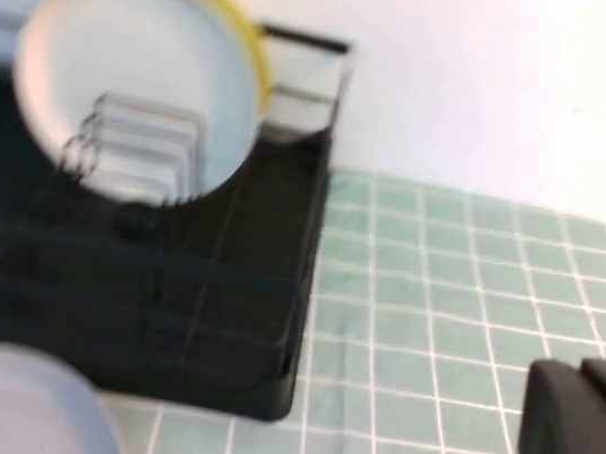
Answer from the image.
What depth does the camera see the point at (519, 171) at? Reply in plain English.
Approximately 67.6 centimetres.
From where this photo was taken, how far away is the point at (496, 397)? Reply in plain English.
It's 51.3 centimetres away.
Checking: how far is the point at (468, 314) from my camera right now? Reply in plain English.
57.3 centimetres.
